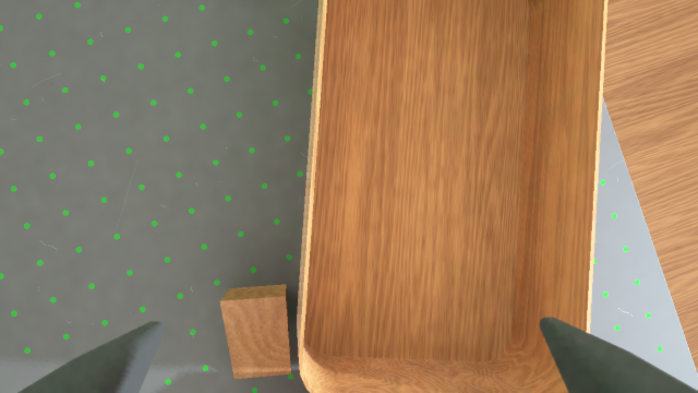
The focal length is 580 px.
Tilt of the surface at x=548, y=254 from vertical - 0°
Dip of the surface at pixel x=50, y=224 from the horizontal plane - 0°
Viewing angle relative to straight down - 6°
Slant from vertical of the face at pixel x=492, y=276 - 90°
